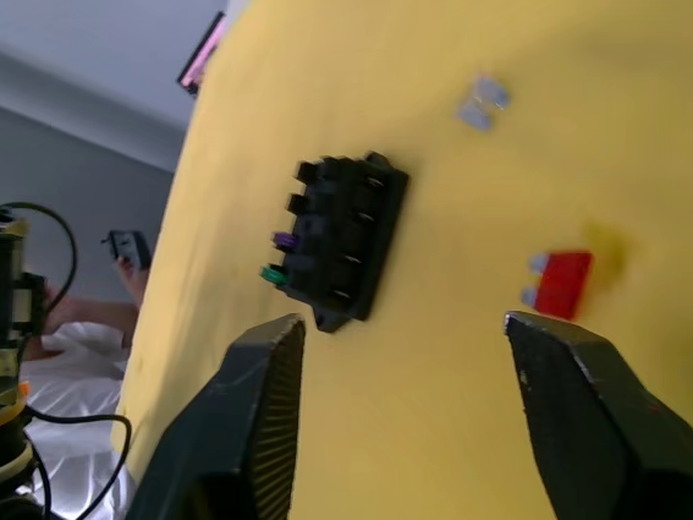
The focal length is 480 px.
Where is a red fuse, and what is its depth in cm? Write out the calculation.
Location: (564, 282)
Opposite edges: (540, 273), (582, 288)
Size in the image = √((582 - 540)² + (288 - 273)²) = 45 px
Actual size ≈ 1.2 cm
Depth = focal length × actual size / size in the image = 480 × 1.2 / 45 = 12.8 cm
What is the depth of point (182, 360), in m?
0.41
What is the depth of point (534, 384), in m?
0.09
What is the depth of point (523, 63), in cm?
15.9
